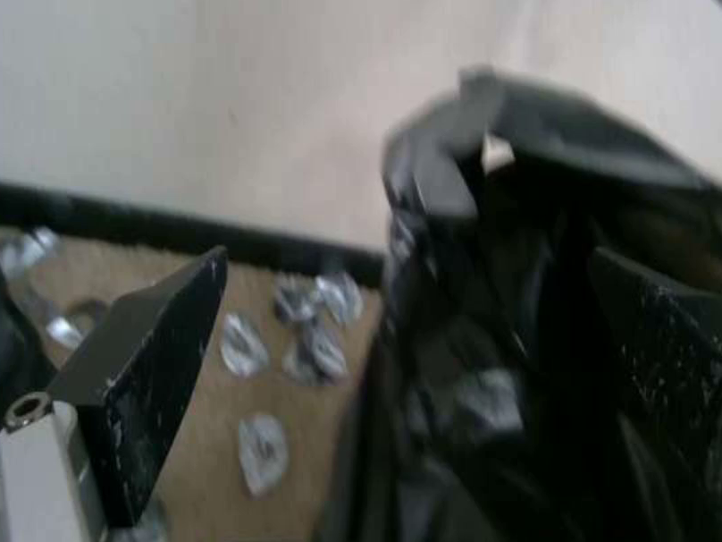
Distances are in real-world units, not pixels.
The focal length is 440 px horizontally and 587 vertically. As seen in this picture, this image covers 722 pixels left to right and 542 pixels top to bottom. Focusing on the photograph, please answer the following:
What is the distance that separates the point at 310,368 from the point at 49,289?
0.949 feet

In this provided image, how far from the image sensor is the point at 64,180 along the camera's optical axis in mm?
474

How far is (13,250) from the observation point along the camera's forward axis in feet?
1.568

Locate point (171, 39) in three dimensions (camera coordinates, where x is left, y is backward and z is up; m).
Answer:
(0.166, -0.377, 0.152)

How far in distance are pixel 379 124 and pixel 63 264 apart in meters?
0.371

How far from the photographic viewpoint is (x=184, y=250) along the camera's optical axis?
525mm

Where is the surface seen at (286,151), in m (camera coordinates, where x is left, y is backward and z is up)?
(0.077, -0.450, 0.093)

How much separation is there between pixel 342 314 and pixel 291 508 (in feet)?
0.596

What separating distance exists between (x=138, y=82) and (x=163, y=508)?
0.295m

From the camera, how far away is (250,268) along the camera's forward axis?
0.544 meters

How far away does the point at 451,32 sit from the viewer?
1.219 feet

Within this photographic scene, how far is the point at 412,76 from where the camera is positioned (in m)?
0.398

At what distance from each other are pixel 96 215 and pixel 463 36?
0.424 metres

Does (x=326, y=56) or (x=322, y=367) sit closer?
(x=326, y=56)

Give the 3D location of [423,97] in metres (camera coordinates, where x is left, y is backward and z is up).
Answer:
(-0.059, -0.411, 0.125)

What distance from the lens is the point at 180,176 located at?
47.0cm

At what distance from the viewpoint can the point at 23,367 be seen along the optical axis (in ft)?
1.325

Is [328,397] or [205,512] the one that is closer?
[205,512]

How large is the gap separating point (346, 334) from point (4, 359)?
335 millimetres

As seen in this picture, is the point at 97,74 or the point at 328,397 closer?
the point at 97,74

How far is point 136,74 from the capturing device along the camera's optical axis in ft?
1.302
